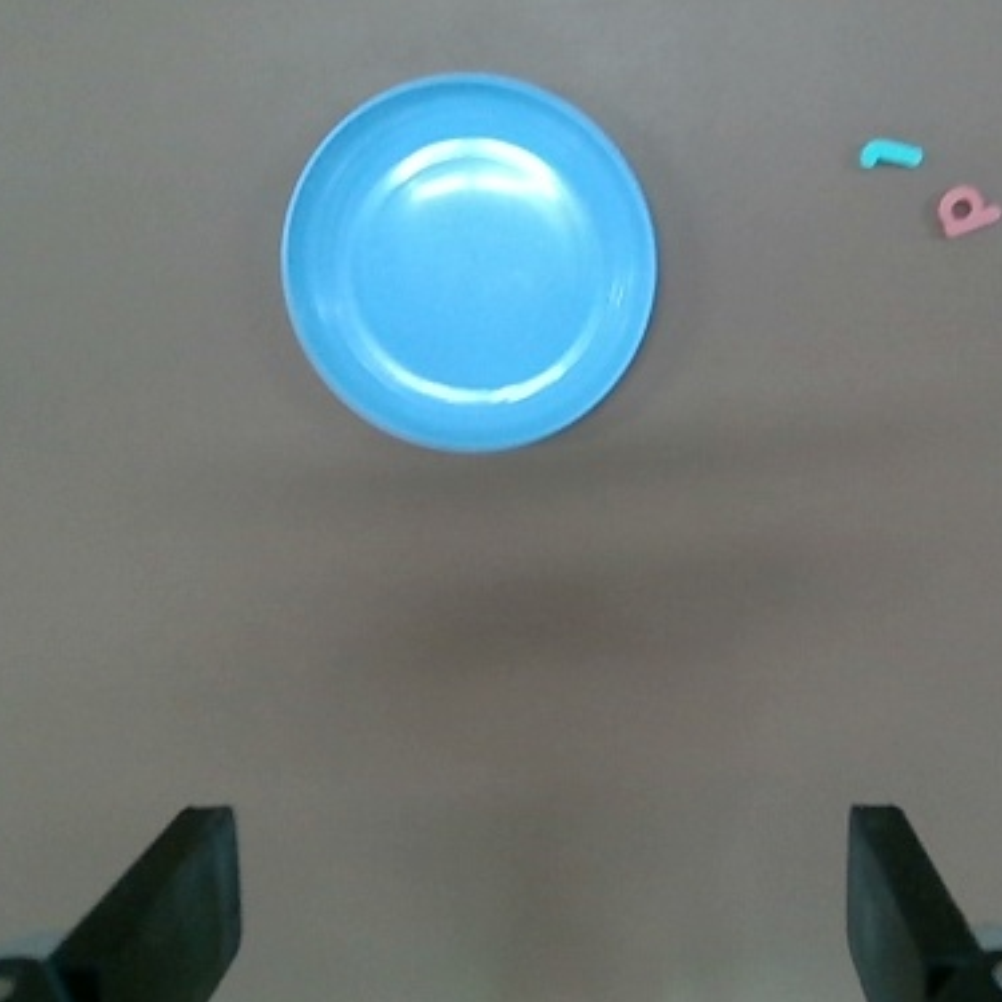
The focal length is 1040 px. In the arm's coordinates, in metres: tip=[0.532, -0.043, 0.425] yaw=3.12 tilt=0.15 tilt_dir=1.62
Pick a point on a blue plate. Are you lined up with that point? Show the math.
Blue plate: at (471, 249)
Going straight down, the gripper lands at: (583, 366)
Gap right in the image ≈ -0.059 m
Gap up in the image ≈ 0.065 m
Image right, in the arm's axes = (cos(yaw), sin(yaw)) = (cos(3.12), sin(3.12)) = (-1.000, 0.022)
Image up, in the arm's axes = (-sin(yaw), cos(yaw)) = (-0.022, -1.000)
Move = gap right × image right + gap up × image up = -0.059 × (-1.000, 0.022) + 0.065 × (-0.022, -1.000) = (0.058, -0.066) m
New position = tip + move = (0.532, -0.043) + (0.058, -0.066) = (0.590, -0.109) m
Length of the move = √(0.058² + (-0.066)²) = 0.088 m
Lined up (within 0.02 m)? 0.088 ≥ 0.02, so no
